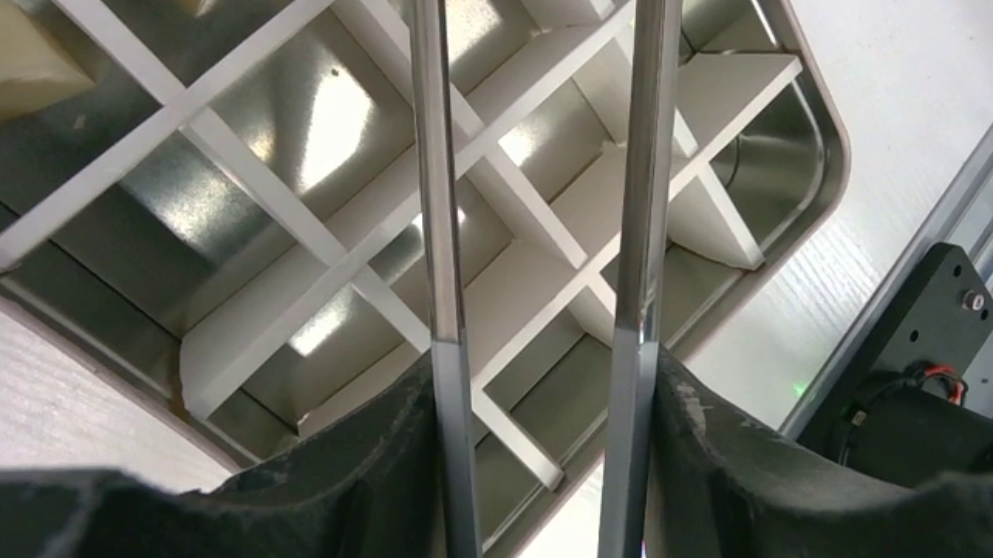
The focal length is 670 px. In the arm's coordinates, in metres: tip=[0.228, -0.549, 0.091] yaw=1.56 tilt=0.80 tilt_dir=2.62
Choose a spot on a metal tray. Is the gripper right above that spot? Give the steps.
Metal tray: at (183, 212)
Going straight down, the gripper lands at: (468, 293)
Gap right in the image ~ -0.072 m
Gap up in the image ~ 0.026 m
Image right, in the arm's axes = (cos(yaw), sin(yaw)) = (cos(1.56), sin(1.56)) = (0.011, 1.000)
Image up, in the arm's axes = (-sin(yaw), cos(yaw)) = (-1.000, 0.011)
Move = gap right * image right + gap up * image up = -0.072 * (0.011, 1.000) + 0.026 * (-1.000, 0.011) = (-0.027, -0.072) m
Goal = tip + move = (0.228, -0.549) + (-0.027, -0.072) = (0.201, -0.621) m
Distance to move = sqrt((-0.027)**2 + (-0.072)**2) = 0.077 m
Lined up (within 0.02 m)? 0.077 >= 0.02, so no
